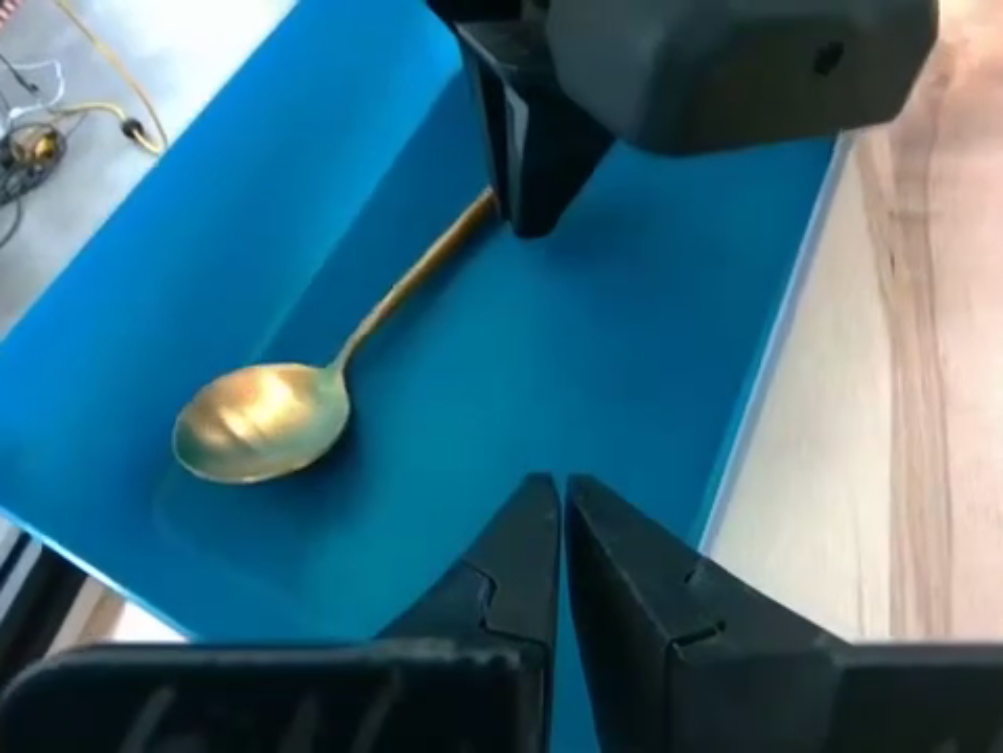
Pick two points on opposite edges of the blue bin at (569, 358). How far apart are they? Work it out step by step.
Actual size ≈ 19.4 cm
Edges: (88, 246), (732, 462)
Apparent size = √((732 - 88)² + (462 - 246)²) = 679 px
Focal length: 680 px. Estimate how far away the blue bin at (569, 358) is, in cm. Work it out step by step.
Distance from the camera = focal length × actual size / apparent size = 680 × 19.4 / 679 = 19.4 cm
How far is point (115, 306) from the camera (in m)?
0.206
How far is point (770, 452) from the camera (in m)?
0.173
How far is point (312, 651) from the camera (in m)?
0.035
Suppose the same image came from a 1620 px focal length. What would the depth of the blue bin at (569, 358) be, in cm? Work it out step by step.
Distance from the camera = focal length × actual size / apparent size = 1620 × 19.4 / 679 = 46.3 cm
